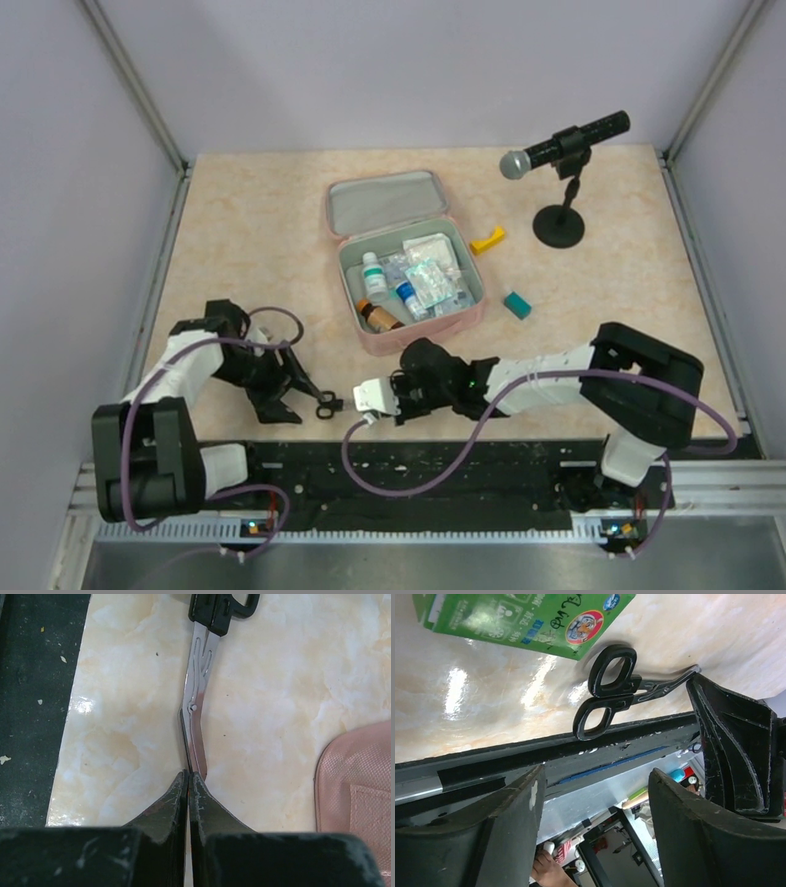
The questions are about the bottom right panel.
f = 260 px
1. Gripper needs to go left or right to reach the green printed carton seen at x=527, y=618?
Left.
